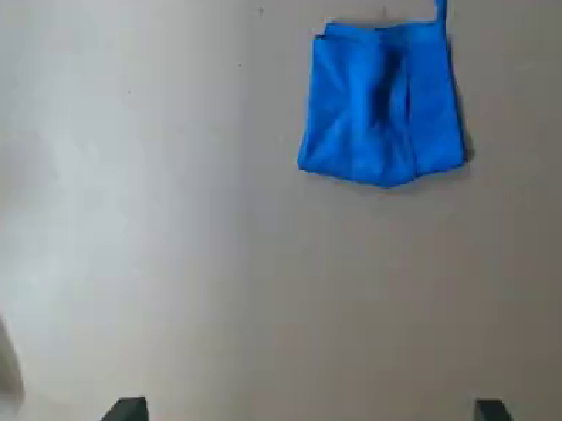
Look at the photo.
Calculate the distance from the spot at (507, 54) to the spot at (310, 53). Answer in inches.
roughly 7.6 in
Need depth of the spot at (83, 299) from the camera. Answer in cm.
Around 62.6 cm.
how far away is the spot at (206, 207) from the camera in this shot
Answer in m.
Roughly 0.585 m.
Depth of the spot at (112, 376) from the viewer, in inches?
Depth: 25.4 in.
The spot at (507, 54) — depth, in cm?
Approximately 51.2 cm.
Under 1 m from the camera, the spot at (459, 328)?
yes
